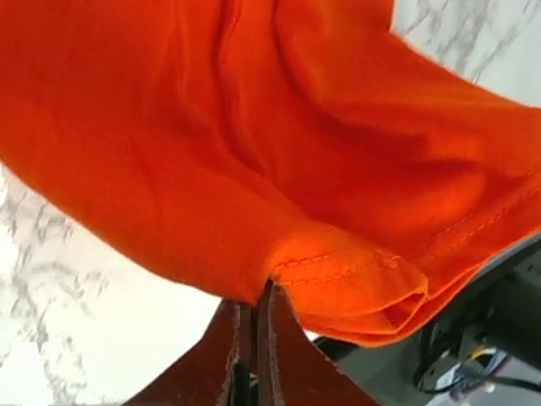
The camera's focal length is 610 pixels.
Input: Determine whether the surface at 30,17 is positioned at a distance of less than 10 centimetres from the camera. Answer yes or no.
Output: no
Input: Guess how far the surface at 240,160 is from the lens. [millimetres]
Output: 243 millimetres
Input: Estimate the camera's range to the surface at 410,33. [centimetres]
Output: 32.6 centimetres
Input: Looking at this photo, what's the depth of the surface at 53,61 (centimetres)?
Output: 19.3 centimetres
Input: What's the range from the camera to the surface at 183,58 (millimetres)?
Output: 223 millimetres
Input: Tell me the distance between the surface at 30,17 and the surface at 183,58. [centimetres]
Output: 5.6 centimetres
